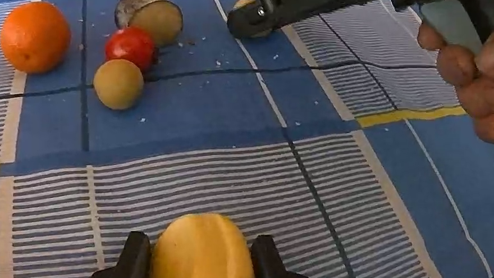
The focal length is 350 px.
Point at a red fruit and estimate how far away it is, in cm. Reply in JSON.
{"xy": [131, 44], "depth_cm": 16.6}
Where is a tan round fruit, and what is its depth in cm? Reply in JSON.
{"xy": [118, 79], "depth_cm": 15.2}
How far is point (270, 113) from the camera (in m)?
0.173
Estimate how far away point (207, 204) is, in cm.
13.8
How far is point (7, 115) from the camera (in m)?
0.154
